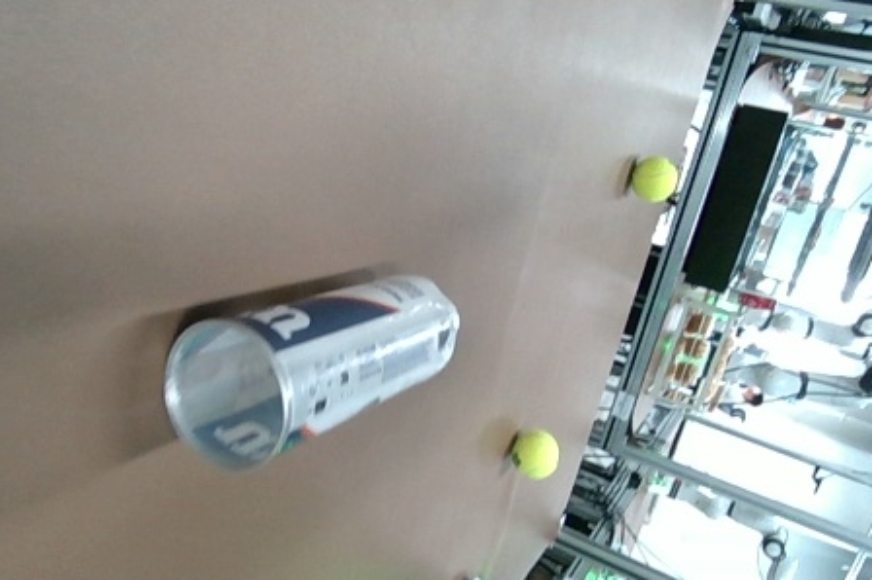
The breadth of the can is about 69 mm.
